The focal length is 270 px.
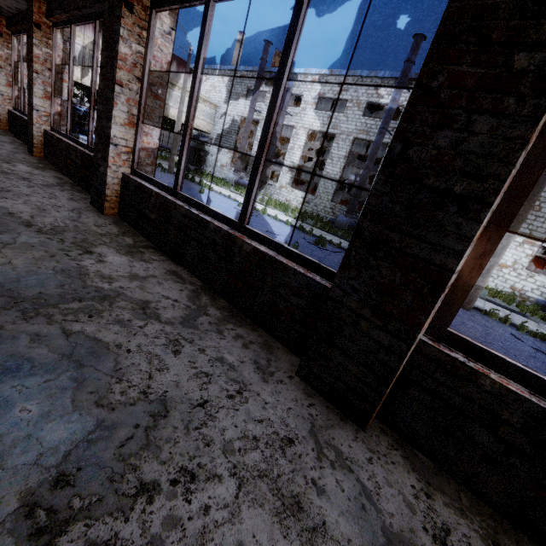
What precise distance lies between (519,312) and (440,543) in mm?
15258

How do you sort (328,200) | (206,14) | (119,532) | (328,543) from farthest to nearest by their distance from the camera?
(328,200) > (206,14) > (328,543) > (119,532)

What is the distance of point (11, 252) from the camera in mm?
2518

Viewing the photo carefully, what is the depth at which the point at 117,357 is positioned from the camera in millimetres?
1767

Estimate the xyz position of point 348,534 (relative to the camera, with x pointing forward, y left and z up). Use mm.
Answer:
(1236, -342, -1184)

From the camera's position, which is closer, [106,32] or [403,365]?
[403,365]

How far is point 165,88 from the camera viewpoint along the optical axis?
4102 mm

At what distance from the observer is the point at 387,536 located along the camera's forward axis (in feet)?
4.19

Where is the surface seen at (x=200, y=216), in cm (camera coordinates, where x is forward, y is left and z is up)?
(306, 82, 64)

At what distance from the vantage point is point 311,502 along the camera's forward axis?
4.31ft

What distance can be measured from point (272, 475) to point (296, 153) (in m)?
26.4

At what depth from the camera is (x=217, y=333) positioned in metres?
2.32

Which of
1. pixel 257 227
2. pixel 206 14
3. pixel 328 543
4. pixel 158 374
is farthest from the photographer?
pixel 257 227

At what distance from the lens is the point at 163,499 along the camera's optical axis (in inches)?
45.3

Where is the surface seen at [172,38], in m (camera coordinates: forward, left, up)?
(3.90, 1.43, 3.34)

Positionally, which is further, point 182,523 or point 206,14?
point 206,14

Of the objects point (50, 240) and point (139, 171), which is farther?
point (139, 171)

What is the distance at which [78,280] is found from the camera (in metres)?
2.44

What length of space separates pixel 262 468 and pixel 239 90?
112 feet

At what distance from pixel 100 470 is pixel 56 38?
28.8 ft

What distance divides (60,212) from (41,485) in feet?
12.6

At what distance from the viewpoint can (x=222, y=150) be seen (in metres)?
30.9

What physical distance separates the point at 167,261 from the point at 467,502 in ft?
11.0
